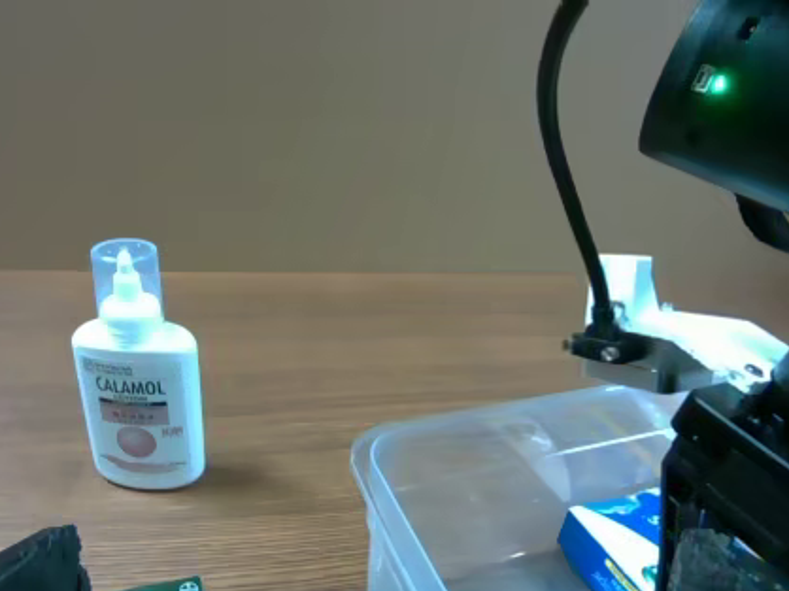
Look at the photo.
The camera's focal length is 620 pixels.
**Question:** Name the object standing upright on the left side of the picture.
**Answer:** A bottle of lotion

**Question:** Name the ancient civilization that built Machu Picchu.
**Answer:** The Inca

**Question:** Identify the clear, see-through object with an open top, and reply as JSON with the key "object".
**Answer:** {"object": "plastic container"}

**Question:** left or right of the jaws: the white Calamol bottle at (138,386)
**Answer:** left

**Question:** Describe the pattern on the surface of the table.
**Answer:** The table has a wood grain pattern running across it.

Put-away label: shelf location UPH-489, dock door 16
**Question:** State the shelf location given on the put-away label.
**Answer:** UPH-489

